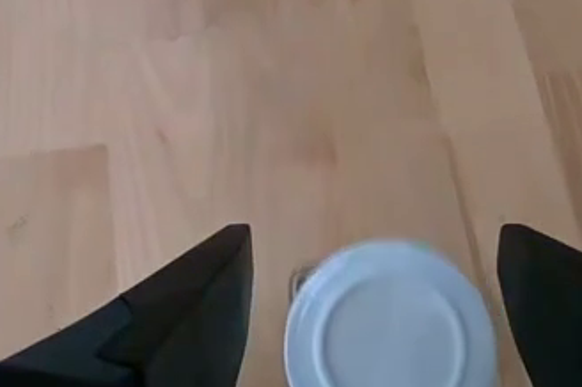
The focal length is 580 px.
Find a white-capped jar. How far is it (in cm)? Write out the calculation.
Pixel: (387, 350)
Endpoints: (284, 353), (495, 353)
Apparent size = 495 - 284 = 211 px
Physical size ≈ 4.4 cm
Distance = focal length × physical size / apparent size = 580 × 4.4 / 211 = 12.1 cm
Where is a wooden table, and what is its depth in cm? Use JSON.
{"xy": [16, 100], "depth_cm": 24.1}
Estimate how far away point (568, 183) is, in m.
0.242
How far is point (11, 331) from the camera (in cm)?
21.4
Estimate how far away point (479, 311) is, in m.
0.123
